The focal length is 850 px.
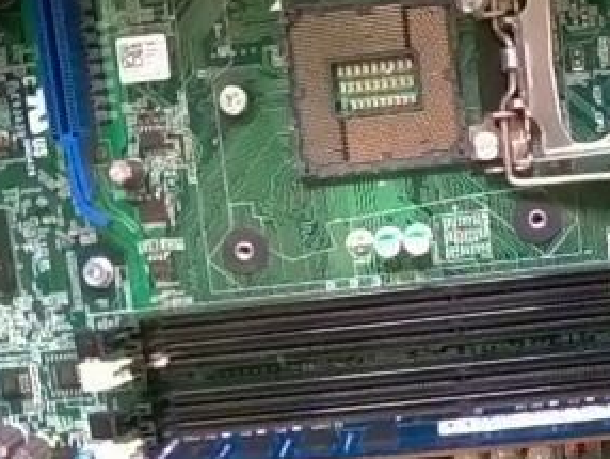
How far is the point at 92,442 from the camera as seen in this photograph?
22.9cm

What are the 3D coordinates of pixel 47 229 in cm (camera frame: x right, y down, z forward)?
(-6.6, 0.0, 22.7)

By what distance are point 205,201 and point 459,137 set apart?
6.6 centimetres

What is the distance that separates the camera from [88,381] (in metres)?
0.208

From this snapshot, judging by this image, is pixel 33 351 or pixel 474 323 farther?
pixel 33 351

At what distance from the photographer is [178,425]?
21.9 centimetres

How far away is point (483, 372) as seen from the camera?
0.679 ft

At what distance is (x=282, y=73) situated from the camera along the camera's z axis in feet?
0.702

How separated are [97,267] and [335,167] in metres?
0.067

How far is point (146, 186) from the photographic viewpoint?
222mm

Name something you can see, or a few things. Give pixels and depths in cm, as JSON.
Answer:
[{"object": "socket", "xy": [380, 77], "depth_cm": 21.0}, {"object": "ram", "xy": [440, 432], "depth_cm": 19.0}]

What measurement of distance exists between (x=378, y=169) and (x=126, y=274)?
0.232 feet

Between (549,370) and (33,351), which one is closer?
(549,370)

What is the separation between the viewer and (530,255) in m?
0.208

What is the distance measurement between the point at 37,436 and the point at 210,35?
11.5cm

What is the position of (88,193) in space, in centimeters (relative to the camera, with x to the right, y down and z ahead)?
(-5.1, -0.8, 21.0)

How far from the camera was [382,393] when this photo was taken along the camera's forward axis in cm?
21.1
